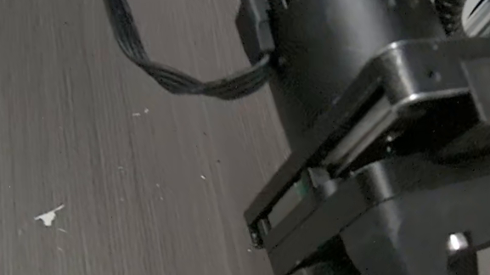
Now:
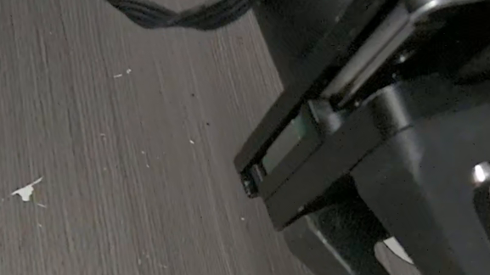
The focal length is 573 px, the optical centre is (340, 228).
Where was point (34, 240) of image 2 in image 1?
[54, 262]
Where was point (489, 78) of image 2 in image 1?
moved
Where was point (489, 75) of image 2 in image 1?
moved
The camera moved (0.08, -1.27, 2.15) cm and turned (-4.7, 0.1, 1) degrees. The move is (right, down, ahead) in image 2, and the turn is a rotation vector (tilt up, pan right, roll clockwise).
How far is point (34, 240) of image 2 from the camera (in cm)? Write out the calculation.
Same point in image 1: (54, 262)
Lens distortion: small
Without the rotation = (54, 262) rotated by (4.7, -0.1, -1) degrees = (54, 220)
Disparity in x = 54 - 34 = 20 px
Pixels from centre = 54 - 340 = -286 px
Depth = (focal length * move right - pixels from centre * move ahead) / disparity = (573 * 0.08 - (-286) * 2.15) / 20 = (45.84 - (-614.9)) / 20 = 660.74 / 20 = 33.0 cm
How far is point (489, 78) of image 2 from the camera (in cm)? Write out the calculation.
Same point in image 1: it moved, so can't triangulate
Depth by eye ~ 13.2 cm
